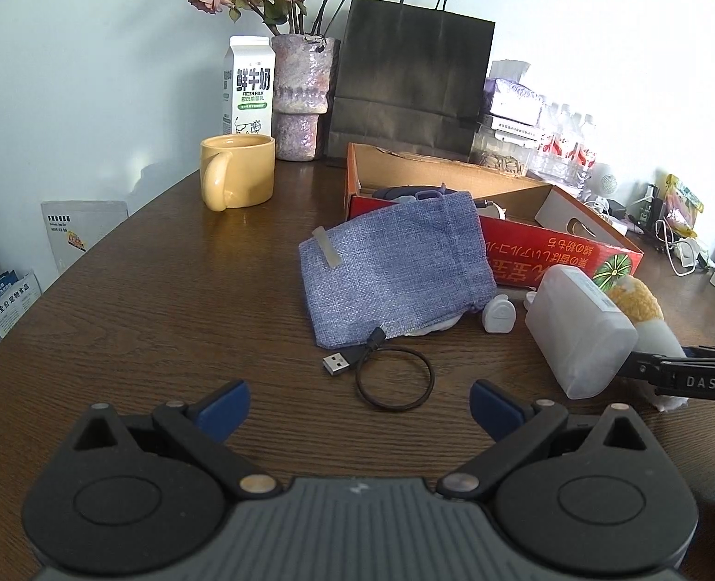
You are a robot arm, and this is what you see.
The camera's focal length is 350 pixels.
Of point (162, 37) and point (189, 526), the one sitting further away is point (162, 37).
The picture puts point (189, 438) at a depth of 0.071 m.
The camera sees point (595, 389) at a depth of 0.195 m.
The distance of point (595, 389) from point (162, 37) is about 0.947 m.
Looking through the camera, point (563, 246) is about 0.279 m away.
